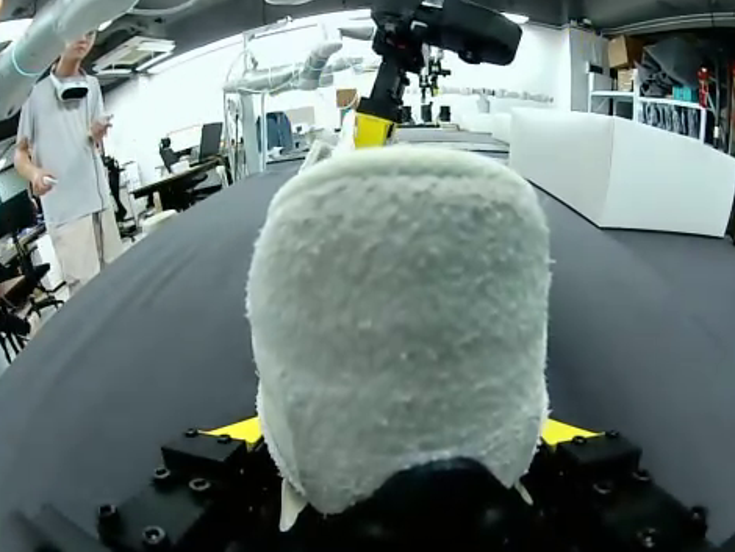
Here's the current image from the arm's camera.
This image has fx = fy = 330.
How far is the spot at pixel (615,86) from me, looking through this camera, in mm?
The camera is 3120 mm from the spot at pixel (615,86).
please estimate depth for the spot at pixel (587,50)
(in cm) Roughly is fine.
About 320 cm from the camera.
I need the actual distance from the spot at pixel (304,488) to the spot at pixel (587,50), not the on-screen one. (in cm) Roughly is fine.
Somewhere around 565 cm.
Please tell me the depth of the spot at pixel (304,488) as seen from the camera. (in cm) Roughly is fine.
Depth: 6 cm.
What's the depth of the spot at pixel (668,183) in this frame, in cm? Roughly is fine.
Close to 28 cm.
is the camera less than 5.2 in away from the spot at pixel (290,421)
Yes.
